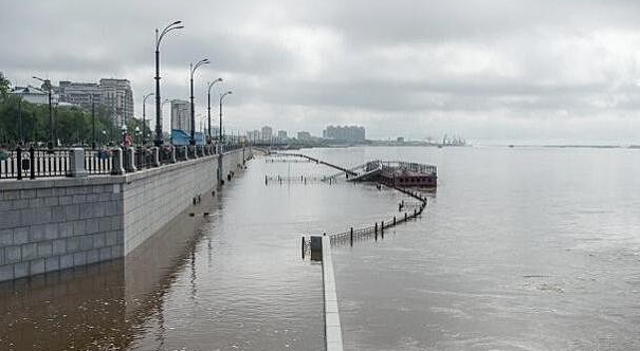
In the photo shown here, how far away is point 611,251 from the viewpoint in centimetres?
3690

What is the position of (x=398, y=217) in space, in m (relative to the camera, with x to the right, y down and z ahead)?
(5.53, 2.95, 48.93)

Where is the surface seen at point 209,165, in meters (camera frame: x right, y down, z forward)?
(-10.96, -1.00, 69.00)

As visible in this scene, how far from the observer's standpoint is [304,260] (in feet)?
94.3

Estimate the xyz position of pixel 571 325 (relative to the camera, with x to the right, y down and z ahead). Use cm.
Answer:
(767, 456, 2108)

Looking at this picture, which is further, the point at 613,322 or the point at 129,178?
the point at 129,178

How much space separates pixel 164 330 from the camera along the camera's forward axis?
18.4 m

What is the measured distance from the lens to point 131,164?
2942 centimetres

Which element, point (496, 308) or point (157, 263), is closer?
point (496, 308)

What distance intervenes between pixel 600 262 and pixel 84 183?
23557mm

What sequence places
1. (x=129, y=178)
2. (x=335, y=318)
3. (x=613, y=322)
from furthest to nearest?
1. (x=129, y=178)
2. (x=613, y=322)
3. (x=335, y=318)

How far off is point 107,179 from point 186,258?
5196 millimetres

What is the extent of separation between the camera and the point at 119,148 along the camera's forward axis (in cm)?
2795

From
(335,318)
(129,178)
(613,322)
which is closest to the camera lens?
(335,318)

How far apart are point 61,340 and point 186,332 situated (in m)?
3.09

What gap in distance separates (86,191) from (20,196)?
10.1 feet

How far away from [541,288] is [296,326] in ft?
39.5

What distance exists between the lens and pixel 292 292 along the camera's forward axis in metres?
22.6

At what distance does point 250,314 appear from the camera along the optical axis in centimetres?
1981

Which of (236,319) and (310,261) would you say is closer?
(236,319)

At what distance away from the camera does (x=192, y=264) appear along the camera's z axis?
27995 millimetres

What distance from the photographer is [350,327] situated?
780 inches

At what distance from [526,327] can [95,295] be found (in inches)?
529
